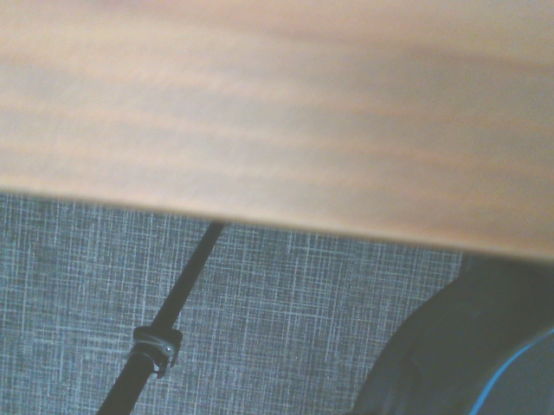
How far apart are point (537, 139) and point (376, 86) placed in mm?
22

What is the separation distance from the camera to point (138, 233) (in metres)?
0.869

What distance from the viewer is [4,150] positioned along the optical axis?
7.2 centimetres

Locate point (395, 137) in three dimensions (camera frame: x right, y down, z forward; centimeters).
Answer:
(1.6, -0.9, 7.1)

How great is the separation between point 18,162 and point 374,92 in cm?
4.9

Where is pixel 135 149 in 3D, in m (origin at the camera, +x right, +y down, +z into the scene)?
(-0.019, -0.007, 0.072)

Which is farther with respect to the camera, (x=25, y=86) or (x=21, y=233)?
(x=21, y=233)

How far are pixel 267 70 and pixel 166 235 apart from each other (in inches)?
32.34

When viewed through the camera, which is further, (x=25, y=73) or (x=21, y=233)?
(x=21, y=233)

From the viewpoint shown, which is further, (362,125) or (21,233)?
(21,233)

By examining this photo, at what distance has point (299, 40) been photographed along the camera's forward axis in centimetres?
6.9

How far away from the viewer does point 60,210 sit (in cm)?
87.1

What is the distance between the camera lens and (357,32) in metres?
0.069

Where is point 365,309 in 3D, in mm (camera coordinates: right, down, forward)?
(144, 177, 866)

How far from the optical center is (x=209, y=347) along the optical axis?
0.885m

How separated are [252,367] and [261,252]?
19.9cm

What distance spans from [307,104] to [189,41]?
0.058ft

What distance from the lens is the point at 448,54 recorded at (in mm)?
69

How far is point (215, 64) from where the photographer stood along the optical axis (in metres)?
0.070

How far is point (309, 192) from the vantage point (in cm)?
7.2
